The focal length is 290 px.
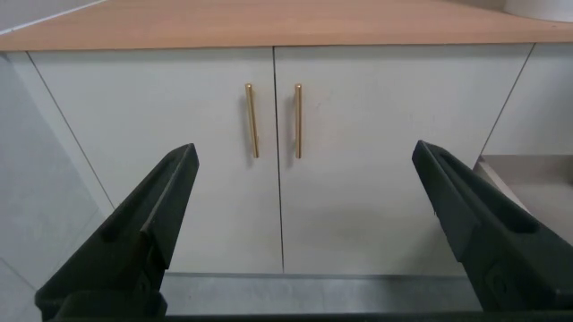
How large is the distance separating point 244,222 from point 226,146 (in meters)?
0.22

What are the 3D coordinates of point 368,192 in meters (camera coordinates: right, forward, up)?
(0.178, 0.619, -0.060)

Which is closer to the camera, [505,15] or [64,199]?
[505,15]

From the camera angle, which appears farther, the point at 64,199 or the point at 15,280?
the point at 64,199

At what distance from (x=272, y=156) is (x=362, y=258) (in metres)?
0.41

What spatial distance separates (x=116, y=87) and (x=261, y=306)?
699 mm

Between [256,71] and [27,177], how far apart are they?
438 mm

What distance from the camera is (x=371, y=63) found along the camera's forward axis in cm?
44.3

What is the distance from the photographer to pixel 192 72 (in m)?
0.46

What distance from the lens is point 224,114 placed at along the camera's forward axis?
50.7 cm

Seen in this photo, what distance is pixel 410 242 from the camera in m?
0.73

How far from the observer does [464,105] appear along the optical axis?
0.48 metres

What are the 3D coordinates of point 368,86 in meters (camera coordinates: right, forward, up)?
(0.135, 0.467, 0.125)

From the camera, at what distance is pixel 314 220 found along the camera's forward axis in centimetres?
67.9

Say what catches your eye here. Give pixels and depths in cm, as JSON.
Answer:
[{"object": "cabinet doors", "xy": [377, 187], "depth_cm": 60.9}]

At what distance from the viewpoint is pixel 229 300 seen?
2.857 ft

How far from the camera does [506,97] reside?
18.65 inches
